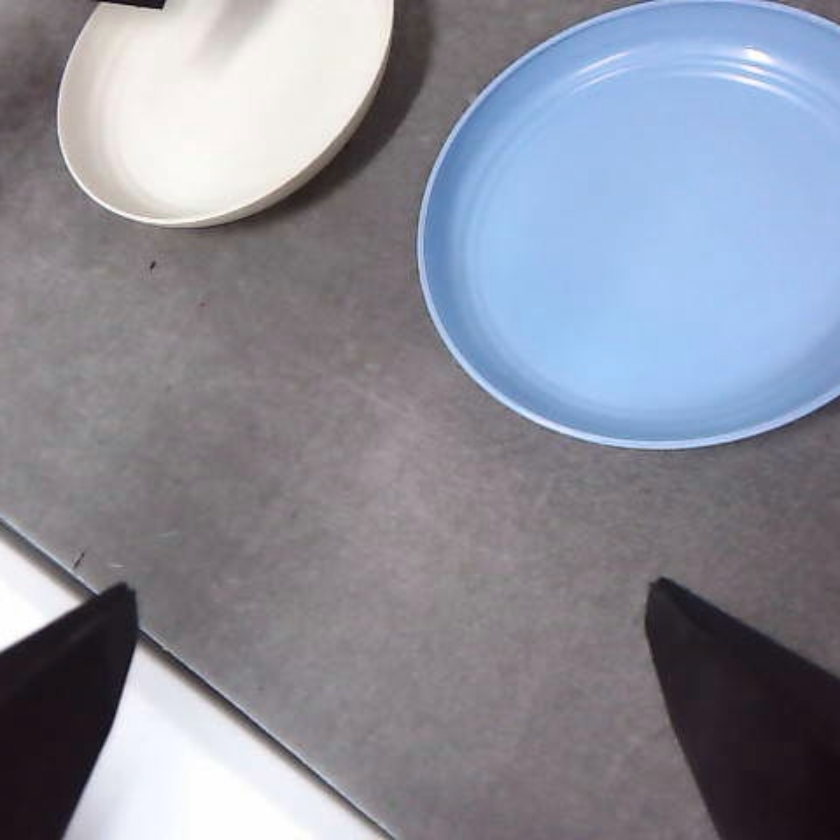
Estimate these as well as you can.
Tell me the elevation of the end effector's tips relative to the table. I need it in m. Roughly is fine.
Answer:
roughly 0.20 meters
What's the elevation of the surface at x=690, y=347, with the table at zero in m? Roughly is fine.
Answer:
roughly 0.00 meters
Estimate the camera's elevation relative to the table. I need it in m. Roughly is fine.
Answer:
roughly 0.32 meters
